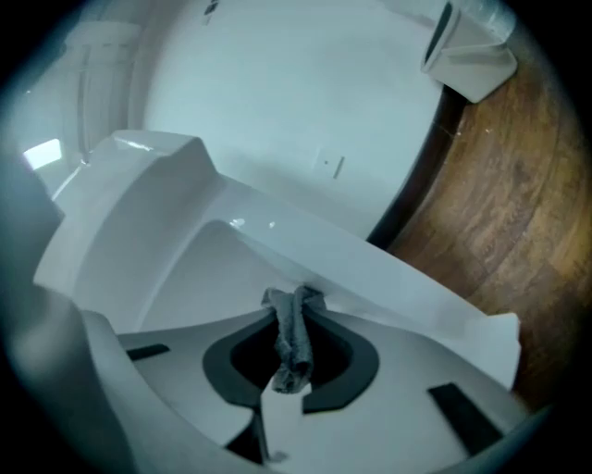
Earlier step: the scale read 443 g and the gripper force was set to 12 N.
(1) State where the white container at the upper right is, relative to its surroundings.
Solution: on the floor, next to the wall
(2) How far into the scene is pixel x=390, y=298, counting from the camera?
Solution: 8.8 cm
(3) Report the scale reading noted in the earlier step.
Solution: 443 g
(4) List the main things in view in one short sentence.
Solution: A grey cloth, a large white curved object, a white container, a pale wall and a brown floor are in view.
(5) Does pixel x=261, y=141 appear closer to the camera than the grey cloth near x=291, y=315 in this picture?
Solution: no
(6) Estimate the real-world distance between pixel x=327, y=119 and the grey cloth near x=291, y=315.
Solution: 56.6 cm
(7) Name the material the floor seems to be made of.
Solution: wood or wood-look planks
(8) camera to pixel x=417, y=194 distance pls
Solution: 38.0 cm
